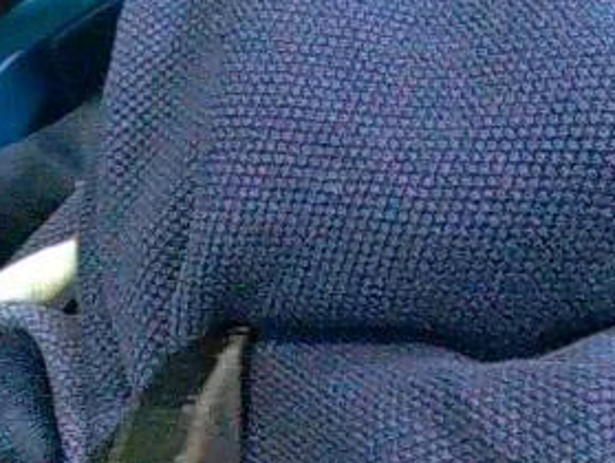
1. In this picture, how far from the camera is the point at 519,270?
approx. 3.8 in
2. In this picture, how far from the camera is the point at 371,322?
approx. 4.0 in
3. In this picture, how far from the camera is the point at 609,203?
approx. 3.6 in
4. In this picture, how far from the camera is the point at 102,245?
approx. 4.9 in
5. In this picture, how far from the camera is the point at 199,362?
approx. 3.8 in
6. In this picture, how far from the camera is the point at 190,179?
approx. 4.3 in
